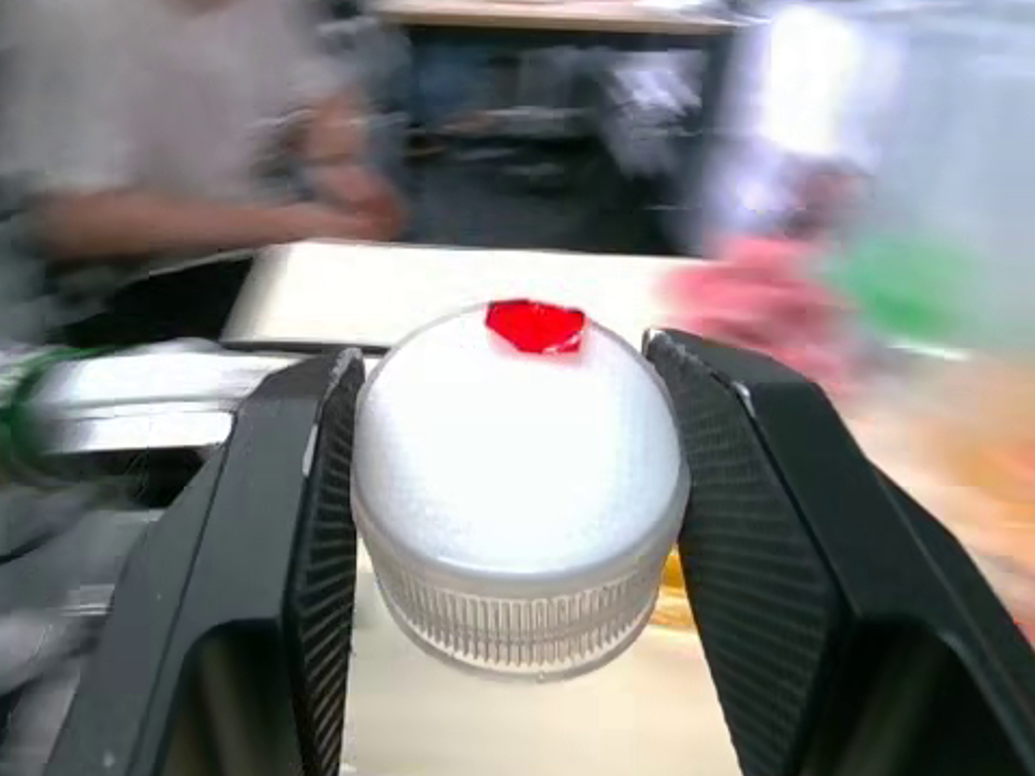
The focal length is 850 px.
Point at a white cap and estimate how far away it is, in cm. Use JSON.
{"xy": [519, 465], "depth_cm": 8.3}
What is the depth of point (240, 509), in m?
0.065
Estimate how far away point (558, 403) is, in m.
0.087
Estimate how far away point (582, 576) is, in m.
0.077
